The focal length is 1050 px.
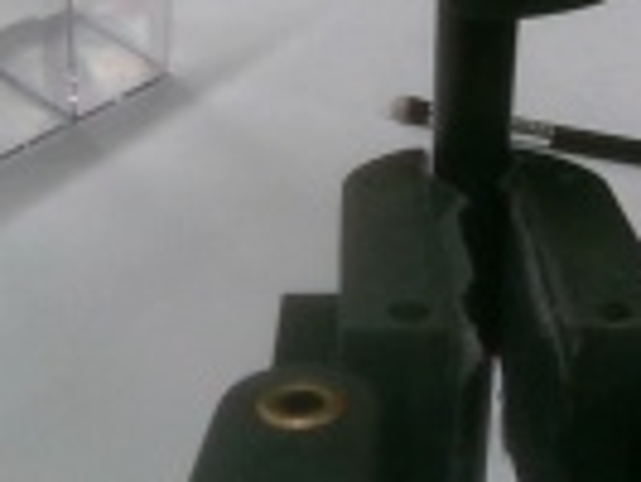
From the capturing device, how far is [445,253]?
0.076m

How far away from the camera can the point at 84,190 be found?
296 millimetres

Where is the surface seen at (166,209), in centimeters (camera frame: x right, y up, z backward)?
(-4.2, 0.9, -29.4)

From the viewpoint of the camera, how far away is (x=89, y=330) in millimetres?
258

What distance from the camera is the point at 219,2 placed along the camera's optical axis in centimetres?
38.1

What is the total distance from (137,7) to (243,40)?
5.8 cm

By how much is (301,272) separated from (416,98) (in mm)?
87

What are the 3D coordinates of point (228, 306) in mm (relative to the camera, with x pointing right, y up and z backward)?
(-23, -16, -269)

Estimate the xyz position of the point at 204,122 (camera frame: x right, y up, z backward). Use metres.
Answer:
(-0.035, 0.037, -0.326)

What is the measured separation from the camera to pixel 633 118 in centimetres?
35.3

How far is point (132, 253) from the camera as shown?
27.9 cm

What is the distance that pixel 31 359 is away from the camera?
250mm

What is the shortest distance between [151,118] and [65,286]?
0.249 ft

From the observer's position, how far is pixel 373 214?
82 millimetres

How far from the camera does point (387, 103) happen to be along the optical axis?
34.4 centimetres
